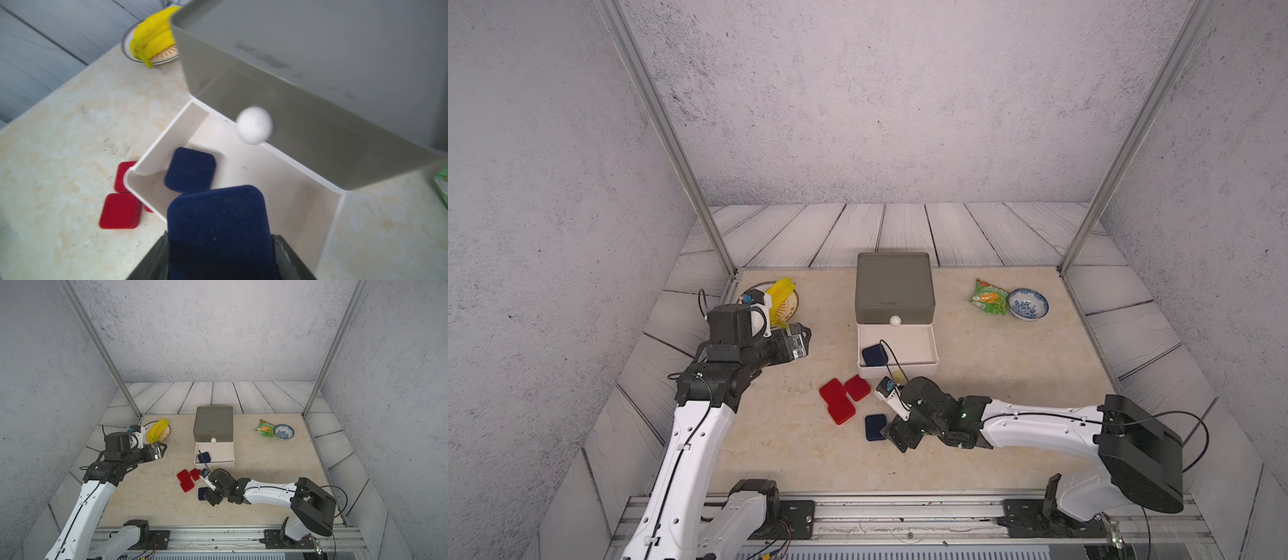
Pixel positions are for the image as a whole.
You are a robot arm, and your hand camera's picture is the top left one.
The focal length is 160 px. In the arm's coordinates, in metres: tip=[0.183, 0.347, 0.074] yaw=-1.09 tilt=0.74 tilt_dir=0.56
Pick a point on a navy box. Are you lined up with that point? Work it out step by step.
Navy box: pixel (218, 218)
Where the gripper would land if lowered straight down: (222, 238)
Error right in the picture ≈ -0.002 m
Error up in the picture ≈ 0.011 m
Picture right, in the arm's axes = (cos(yaw), sin(yaw)) = (cos(-1.09), sin(-1.09)) = (0.462, -0.887)
Picture up, in the arm's axes = (-sin(yaw), cos(yaw)) = (0.887, 0.462)
Move = error right · picture right + error up · picture up = -0.002 · (0.462, -0.887) + 0.011 · (0.887, 0.462) = (0.009, 0.007) m
Target = tip + move = (0.183, 0.347) + (0.009, 0.007) = (0.192, 0.354) m
Length of the move = √(0.009² + 0.007²) = 0.011 m
Lined up (within 0.02 m)? 0.011 < 0.02, so yes
